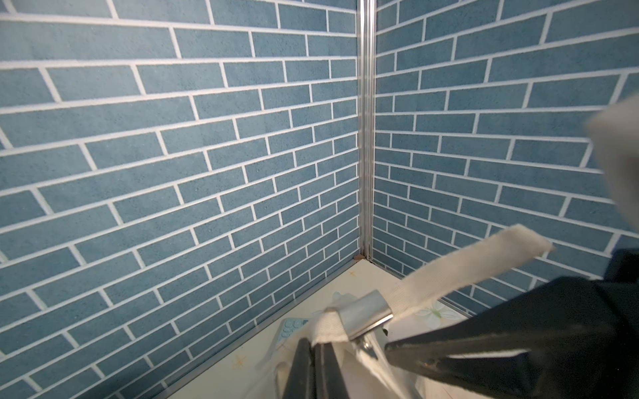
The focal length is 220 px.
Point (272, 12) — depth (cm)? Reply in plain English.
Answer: The distance between the lens and point (272, 12) is 41.6 centimetres.
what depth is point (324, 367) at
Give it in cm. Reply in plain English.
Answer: Point (324, 367) appears at a camera distance of 7.4 centimetres.
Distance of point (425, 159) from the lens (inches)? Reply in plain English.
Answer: Point (425, 159) sits 21.2 inches from the camera.
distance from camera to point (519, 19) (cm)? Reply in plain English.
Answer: Point (519, 19) lies at roughly 35.7 centimetres from the camera.
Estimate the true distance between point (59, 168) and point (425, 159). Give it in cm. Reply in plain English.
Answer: The distance separating point (59, 168) and point (425, 159) is roughly 66.1 centimetres.
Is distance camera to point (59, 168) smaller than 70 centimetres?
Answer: yes
